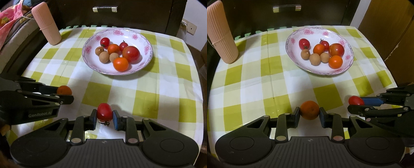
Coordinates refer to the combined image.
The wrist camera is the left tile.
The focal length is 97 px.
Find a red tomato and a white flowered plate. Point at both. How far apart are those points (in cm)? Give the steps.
Red tomato: at (104, 112), depth ≈ 13.3 cm
White flowered plate: at (148, 42), depth ≈ 21.7 cm
Gap in the image plane ≈ 19.7 cm
Depth gap = 21.7 − 13.3 = 8.4 cm
Straight-line distance = √(gap in the image plane² + depth gap²) = √(19.7² + 8.4²) = 21.4 cm
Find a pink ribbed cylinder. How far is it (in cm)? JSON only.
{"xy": [46, 24], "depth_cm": 22.5}
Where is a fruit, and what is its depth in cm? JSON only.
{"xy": [64, 90], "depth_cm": 17.7}
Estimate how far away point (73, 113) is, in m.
0.20
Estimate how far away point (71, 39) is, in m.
0.32
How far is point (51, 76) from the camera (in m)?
0.25
